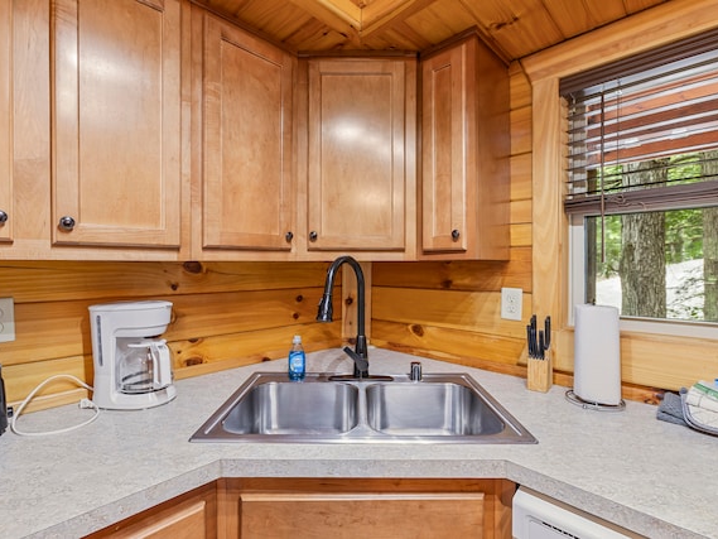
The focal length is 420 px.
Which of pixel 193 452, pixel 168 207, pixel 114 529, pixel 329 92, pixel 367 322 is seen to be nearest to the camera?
pixel 114 529

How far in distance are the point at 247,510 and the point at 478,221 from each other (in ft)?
3.28

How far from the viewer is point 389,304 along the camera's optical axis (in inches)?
74.4

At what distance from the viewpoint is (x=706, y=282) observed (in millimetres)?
1196

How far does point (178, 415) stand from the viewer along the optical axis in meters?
1.09

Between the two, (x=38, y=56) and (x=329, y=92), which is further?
(x=329, y=92)

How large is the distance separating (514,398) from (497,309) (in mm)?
382

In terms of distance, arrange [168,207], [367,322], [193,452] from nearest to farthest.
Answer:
1. [193,452]
2. [168,207]
3. [367,322]

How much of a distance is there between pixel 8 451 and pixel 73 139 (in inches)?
27.0

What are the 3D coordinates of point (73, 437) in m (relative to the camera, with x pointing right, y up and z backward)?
(-0.66, -0.39, -0.96)

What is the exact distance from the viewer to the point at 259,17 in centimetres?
123

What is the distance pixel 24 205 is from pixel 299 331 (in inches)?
42.9

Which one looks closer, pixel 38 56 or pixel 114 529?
pixel 114 529

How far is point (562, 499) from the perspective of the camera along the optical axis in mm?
779

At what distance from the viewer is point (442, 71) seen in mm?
1364

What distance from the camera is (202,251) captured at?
1172mm

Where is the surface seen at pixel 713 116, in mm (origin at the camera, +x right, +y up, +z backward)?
(969, 417, -1137)

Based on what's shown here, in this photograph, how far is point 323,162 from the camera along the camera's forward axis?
4.57 ft

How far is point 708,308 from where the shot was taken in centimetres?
118

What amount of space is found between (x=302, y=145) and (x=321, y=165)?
91 mm

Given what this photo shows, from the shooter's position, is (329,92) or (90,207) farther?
(329,92)

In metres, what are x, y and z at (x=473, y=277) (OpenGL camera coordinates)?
(0.44, -0.03, -1.60)

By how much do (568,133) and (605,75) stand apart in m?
0.19
